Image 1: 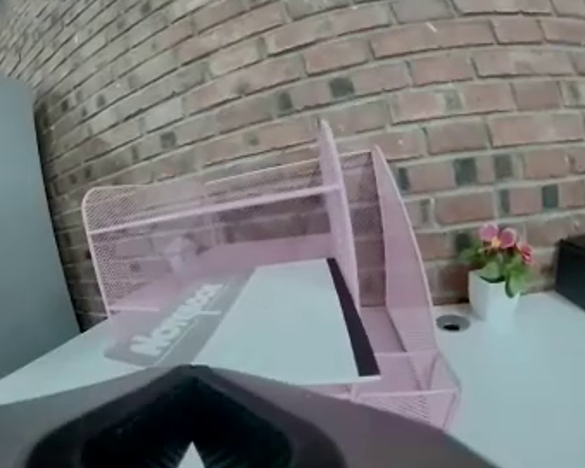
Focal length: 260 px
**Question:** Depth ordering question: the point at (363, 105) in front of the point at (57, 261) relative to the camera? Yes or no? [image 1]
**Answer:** yes

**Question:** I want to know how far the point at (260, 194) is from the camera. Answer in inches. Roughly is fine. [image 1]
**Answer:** 20 in

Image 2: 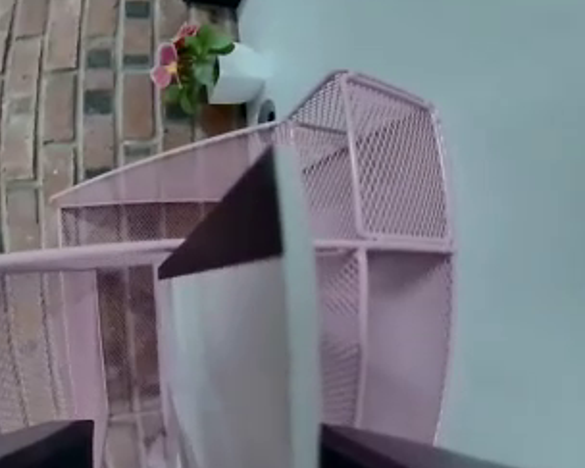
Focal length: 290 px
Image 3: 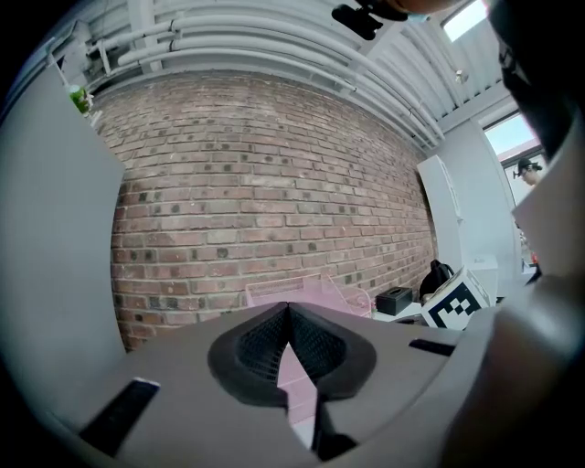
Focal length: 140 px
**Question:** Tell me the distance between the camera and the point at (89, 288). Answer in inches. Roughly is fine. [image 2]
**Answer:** 13 in

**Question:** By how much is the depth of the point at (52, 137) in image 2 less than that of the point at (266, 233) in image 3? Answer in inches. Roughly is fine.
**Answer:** 9 in

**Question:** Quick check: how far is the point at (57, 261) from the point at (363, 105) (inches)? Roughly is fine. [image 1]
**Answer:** 34 in

